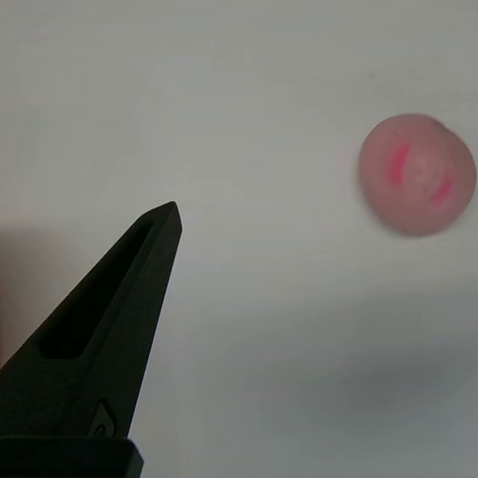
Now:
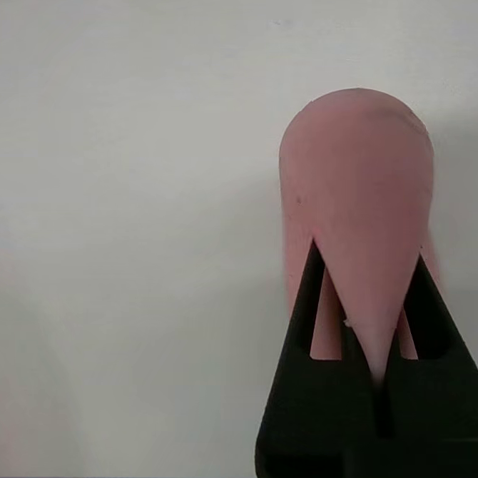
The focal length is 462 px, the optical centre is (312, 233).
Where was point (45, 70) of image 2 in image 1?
[168, 93]
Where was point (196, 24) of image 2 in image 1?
[283, 76]
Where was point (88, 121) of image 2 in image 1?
[192, 132]
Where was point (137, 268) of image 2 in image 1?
[207, 245]
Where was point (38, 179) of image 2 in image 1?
[144, 168]
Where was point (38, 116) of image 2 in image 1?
[155, 124]
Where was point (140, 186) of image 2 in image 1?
[221, 183]
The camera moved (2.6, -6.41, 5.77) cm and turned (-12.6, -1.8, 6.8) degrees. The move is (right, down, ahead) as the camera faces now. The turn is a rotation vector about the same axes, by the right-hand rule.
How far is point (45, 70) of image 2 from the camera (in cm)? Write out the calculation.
Match in image 1: (168, 93)
Lens distortion: small
Corrected for the turn = (168, 93) rotated by (12.6, 1.8, -6.8) degrees = (148, -6)
Disparity in x = 148 - 45 = 103 px
Pixels from centre = 148 - 312 = -164 px
Depth = (focal length * move right - pixels from centre * move ahead) / disparity = (462 * 2.6 - (-164) * 5.77) / 103 = (1201.2 - (-946.28)) / 103 = 2147.48 / 103 = 20.8 cm
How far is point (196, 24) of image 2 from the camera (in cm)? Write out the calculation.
Match in image 1: (283, 76)
Lens distortion: small
Corrected for the turn = (283, 76) rotated by (12.6, 1.8, -6.8) degrees = (268, -43)
Disparity in x = 268 - 196 = 72 px
Pixels from centre = 268 - 312 = -44 px
Depth = (focal length * move right - pixels from centre * move ahead) / disparity = (462 * 2.6 - (-44) * 5.77) / 72 = (1201.2 - (-253.88)) / 72 = 1455.08 / 72 = 20.2 cm
